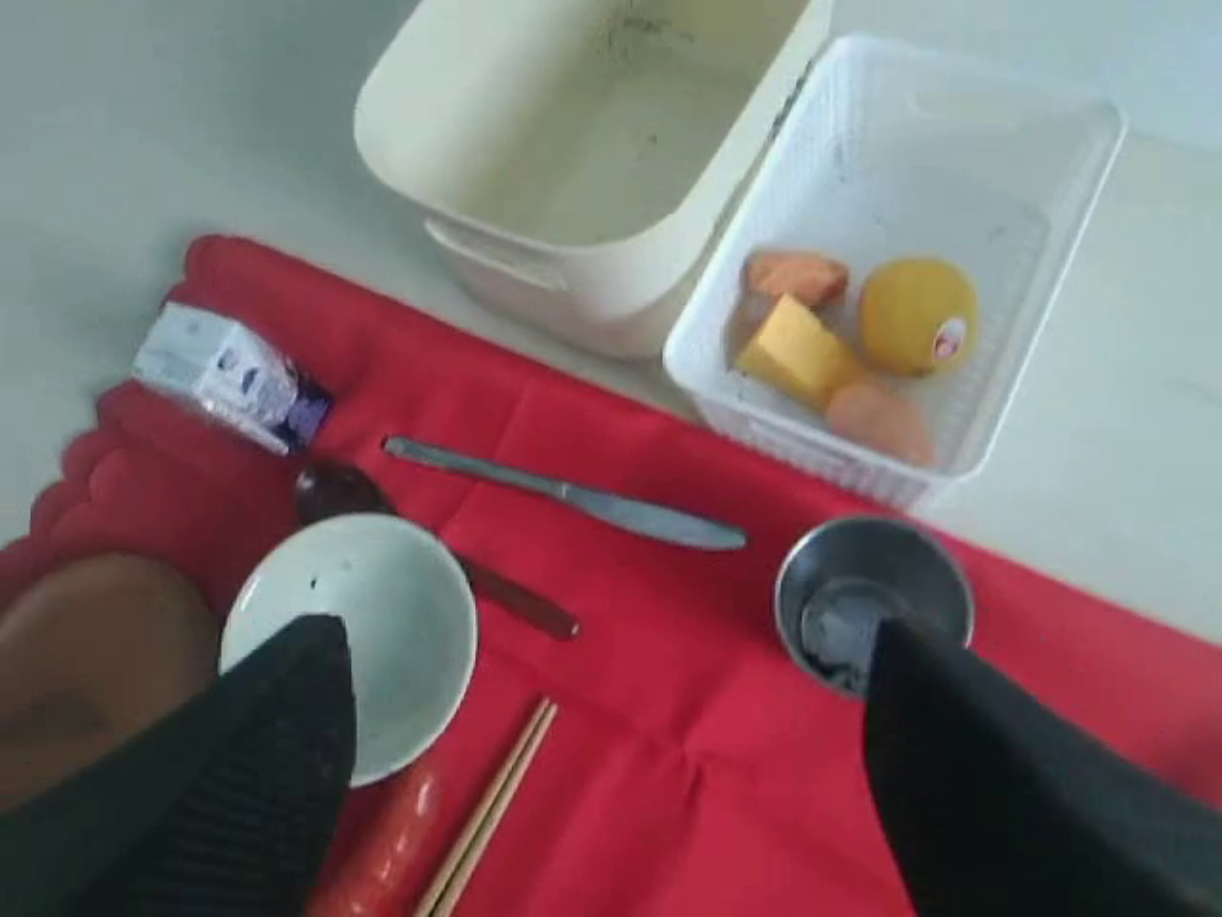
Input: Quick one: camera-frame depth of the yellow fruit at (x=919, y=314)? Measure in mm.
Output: 453 mm
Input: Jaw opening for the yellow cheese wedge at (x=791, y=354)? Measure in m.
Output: 0.052 m
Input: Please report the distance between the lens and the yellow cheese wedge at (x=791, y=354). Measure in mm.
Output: 476 mm
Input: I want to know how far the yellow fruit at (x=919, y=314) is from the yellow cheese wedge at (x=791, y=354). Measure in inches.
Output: 2.5 in
